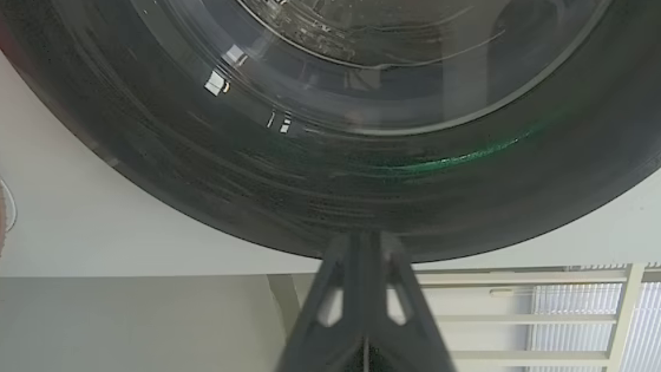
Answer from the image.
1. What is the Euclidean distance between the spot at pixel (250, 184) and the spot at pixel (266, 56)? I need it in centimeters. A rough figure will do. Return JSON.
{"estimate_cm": 10}
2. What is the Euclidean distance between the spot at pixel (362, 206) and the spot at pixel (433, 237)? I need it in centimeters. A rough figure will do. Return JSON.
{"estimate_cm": 6}
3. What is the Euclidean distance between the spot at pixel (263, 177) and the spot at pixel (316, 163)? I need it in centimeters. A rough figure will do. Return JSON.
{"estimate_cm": 5}
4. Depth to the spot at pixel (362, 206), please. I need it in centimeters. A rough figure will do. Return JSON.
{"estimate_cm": 47}
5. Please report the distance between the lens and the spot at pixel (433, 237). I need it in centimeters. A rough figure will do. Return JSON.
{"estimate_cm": 45}
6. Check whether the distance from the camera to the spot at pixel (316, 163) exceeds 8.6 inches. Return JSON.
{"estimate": true}
